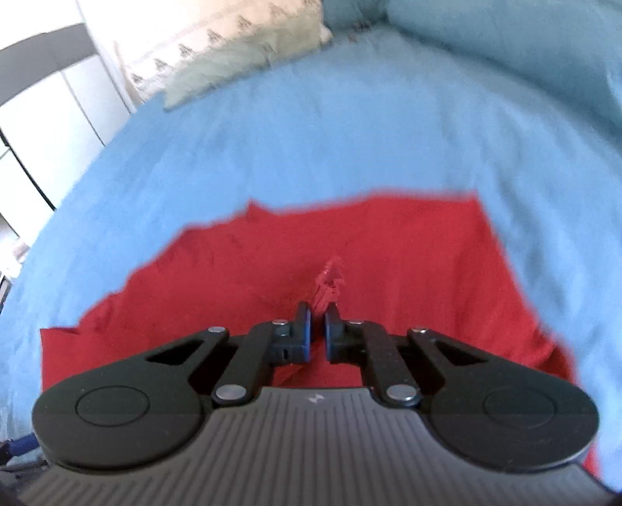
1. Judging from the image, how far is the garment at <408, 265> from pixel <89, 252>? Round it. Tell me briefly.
Close to 49 cm.
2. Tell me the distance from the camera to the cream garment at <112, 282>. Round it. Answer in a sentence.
I don't see a cream garment.
